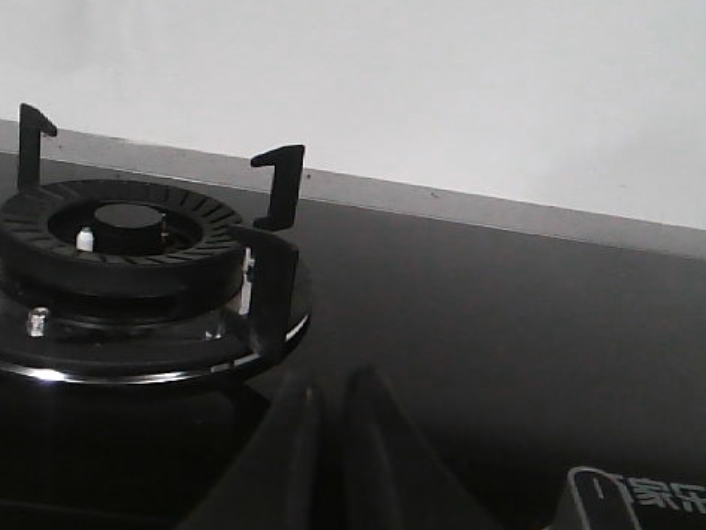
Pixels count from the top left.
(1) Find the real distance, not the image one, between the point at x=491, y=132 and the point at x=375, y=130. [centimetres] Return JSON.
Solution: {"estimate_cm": 9.3}
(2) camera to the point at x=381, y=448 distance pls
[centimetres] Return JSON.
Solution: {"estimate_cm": 8.6}
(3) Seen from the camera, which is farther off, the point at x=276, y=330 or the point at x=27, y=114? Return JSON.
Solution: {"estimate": "point at x=27, y=114"}
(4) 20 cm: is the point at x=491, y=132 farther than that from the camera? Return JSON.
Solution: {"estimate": true}
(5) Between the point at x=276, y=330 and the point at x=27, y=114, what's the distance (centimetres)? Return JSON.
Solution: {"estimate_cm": 19.8}
